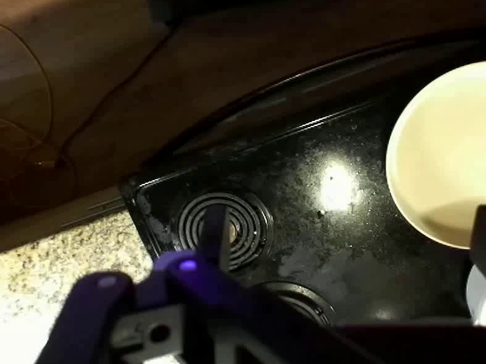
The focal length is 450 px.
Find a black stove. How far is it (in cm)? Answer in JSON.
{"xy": [328, 247], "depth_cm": 79.0}
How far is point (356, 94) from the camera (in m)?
0.718
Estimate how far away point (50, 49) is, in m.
1.620
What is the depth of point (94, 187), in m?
1.717
